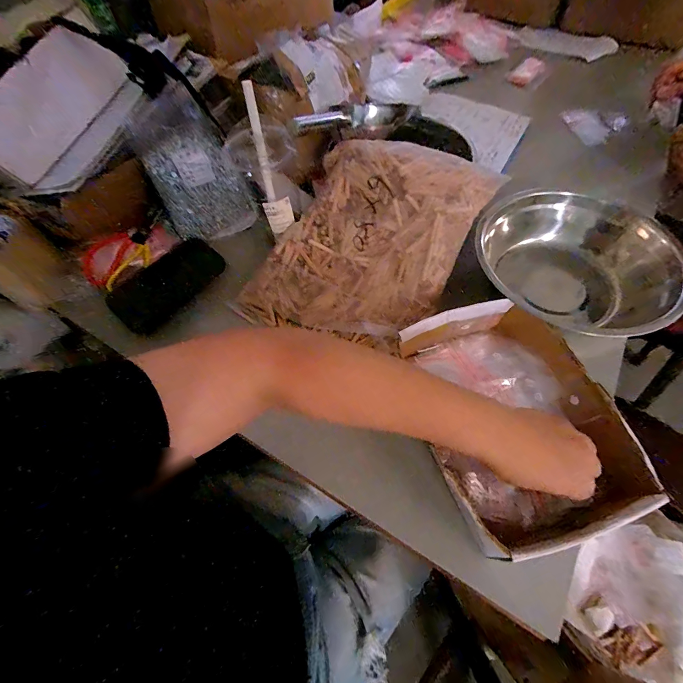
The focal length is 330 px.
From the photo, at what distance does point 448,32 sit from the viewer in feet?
2.768

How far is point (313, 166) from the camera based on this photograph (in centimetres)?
52.3

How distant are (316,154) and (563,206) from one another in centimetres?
36.4

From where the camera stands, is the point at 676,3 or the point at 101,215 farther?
the point at 676,3

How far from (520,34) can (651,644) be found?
129.7 cm

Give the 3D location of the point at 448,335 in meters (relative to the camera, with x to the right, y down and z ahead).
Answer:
(0.140, -0.008, 0.439)

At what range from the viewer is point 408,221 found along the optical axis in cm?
44.7

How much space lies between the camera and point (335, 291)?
48.5cm

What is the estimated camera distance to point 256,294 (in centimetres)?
48.3

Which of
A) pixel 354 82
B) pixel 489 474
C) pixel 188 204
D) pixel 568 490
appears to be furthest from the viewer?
pixel 354 82

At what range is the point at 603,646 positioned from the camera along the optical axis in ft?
1.675

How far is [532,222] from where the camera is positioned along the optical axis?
0.496 metres

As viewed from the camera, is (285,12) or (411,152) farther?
(285,12)

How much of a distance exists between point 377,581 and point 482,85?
1.066 meters

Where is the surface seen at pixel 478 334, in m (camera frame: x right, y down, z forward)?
(0.184, -0.009, 0.449)

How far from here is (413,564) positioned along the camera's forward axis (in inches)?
21.38

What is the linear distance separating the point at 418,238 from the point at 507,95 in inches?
25.79

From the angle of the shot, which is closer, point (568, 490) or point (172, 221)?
point (568, 490)

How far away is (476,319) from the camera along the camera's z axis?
0.425m

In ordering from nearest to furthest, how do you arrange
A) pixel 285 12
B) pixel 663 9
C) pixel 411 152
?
pixel 411 152, pixel 285 12, pixel 663 9

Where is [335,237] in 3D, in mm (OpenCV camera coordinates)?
(-8, -149, 479)

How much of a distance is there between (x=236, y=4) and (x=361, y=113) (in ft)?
1.028

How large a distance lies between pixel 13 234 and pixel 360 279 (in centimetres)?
48.5
